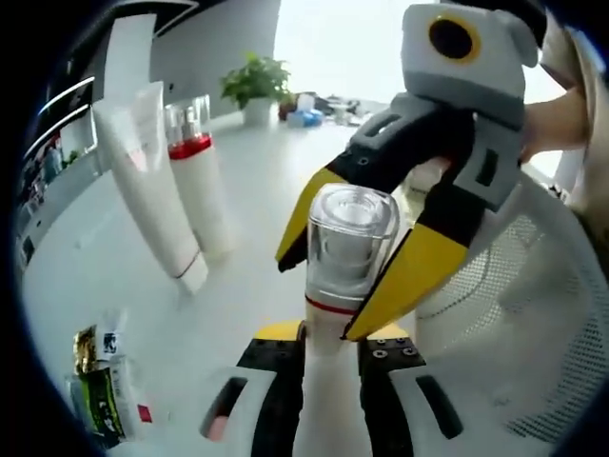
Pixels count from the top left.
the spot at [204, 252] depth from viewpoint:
18cm
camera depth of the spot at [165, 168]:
11cm
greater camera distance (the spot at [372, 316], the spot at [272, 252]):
the spot at [272, 252]
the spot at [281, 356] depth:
7cm
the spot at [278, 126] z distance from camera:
75cm
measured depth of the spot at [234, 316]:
15cm
